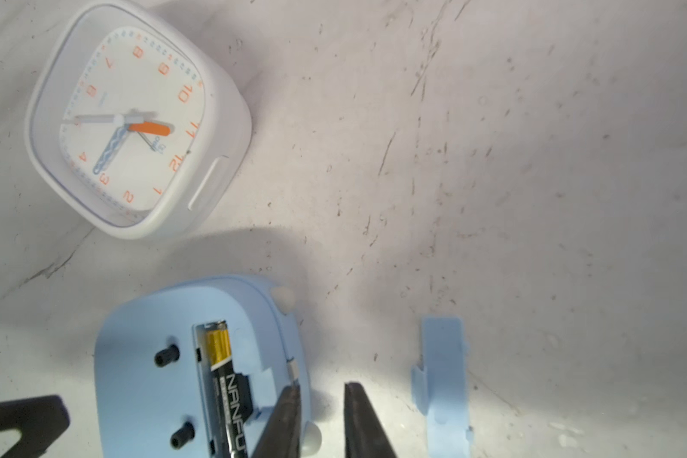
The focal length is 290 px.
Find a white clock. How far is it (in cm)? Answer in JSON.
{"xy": [137, 121], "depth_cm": 13.5}
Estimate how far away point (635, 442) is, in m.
0.107
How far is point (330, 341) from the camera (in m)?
0.141
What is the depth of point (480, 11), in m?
0.128
